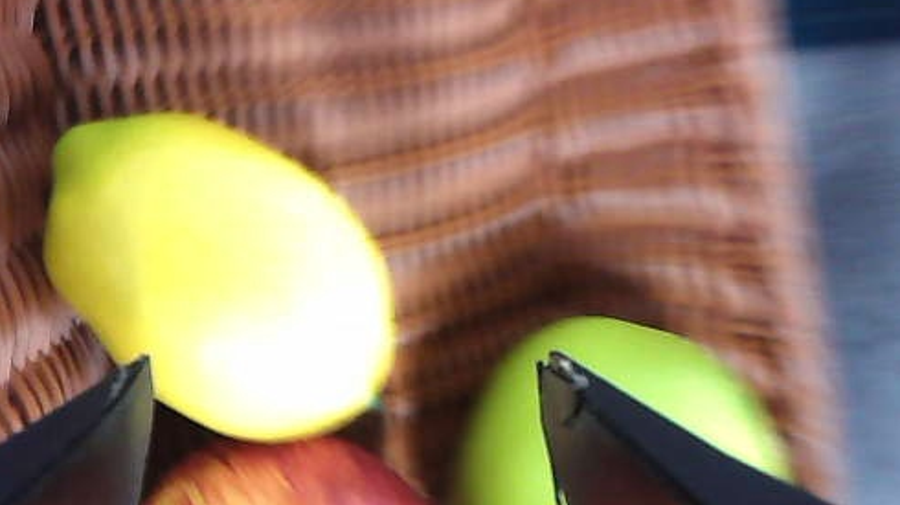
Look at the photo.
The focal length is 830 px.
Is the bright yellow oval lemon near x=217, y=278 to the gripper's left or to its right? Left
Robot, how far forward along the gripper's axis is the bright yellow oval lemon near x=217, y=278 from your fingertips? 3.8 centimeters
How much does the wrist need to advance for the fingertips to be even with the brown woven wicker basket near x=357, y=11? 12.2 centimeters
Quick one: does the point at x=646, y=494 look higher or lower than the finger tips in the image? Lower
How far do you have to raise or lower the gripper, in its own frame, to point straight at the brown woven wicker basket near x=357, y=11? Up 4.4 centimeters
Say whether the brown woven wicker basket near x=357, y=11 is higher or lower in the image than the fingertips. Higher
